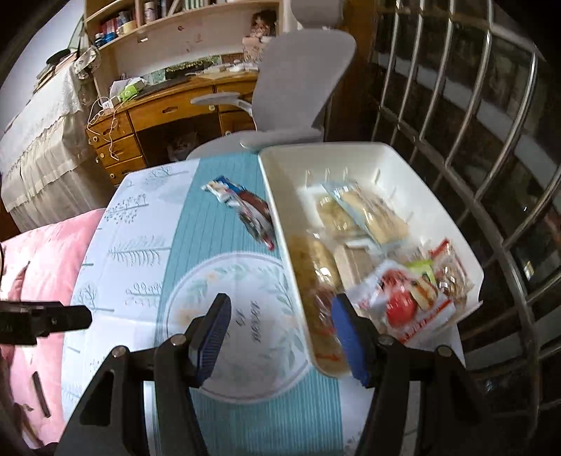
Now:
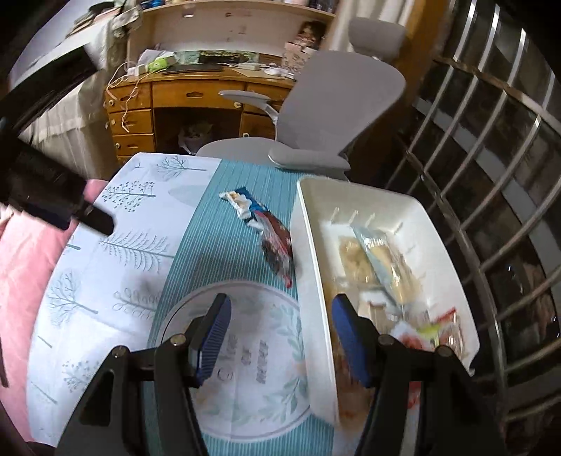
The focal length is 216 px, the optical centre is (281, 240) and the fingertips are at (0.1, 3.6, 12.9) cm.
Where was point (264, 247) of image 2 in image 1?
[242, 219]
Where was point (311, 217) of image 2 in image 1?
[276, 184]
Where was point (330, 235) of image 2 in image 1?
[307, 197]
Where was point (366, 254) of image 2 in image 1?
[339, 204]
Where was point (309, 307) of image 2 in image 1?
[288, 265]
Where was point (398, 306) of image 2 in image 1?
[382, 246]
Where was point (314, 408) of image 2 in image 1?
[312, 362]
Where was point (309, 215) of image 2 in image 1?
[270, 182]
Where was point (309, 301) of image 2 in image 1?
[287, 259]
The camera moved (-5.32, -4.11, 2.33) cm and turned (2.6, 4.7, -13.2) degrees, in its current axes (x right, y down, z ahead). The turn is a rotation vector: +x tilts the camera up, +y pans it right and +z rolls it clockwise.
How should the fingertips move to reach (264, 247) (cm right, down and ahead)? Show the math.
Match in image 1: (242, 219)
Lens distortion: small
Without the rotation = (242, 219) rotated by (-2.6, -4.7, 13.2) degrees = (229, 218)
Parallax in x = 229 - 264 = -35 px
Pixels from centre = 229 - 281 = -52 px
Depth = (focal length · move right - pixels from centre · move ahead) / parallax = (216 · (-5.32) - (-52) · 2.33) / (-35) = (-1149.12 - (-121.16)) / (-35) = -1027.96 / (-35) = 29.4 cm
Right of the camera = (x - centre x) · depth / focal length = (264 - 281) · 29.4 / 216 = -2.3 cm
Down from the camera = (y - centre y) · depth / focal length = (247 - 240) · 29.4 / 216 = 1.0 cm
From the fingertips = (right, down, depth) - fingertips = (-2.3, 1.0, 29.4) - (0.1, 3.6, 12.9) = (-2.4, -2.6, 16.5) cm
Between the fingers? no
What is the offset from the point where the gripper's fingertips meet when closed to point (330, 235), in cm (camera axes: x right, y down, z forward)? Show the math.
Match in image 1: (307, 197)
Lens distortion: small
Without the rotation = (307, 197) rotated by (-2.6, -4.7, 13.2) degrees = (297, 212)
Parallax in x = 297 - 330 = -33 px
Pixels from centre = 297 - 281 = 16 px
Depth = (focal length · move right - pixels from centre · move ahead) / parallax = (216 · (-5.32) - 16 · 2.33) / (-33) = (-1149.12 - 37.28) / (-33) = -1186.4 / (-33) = 36.0 cm
Right of the camera ≈ 8.5 cm
Down from the camera ≈ -0.9 cm
From the fingertips = (right, down, depth) - fingertips = (8.5, -0.9, 36.0) - (0.1, 3.6, 12.9) = (8.4, -4.5, 23.1) cm
Between the fingers? no
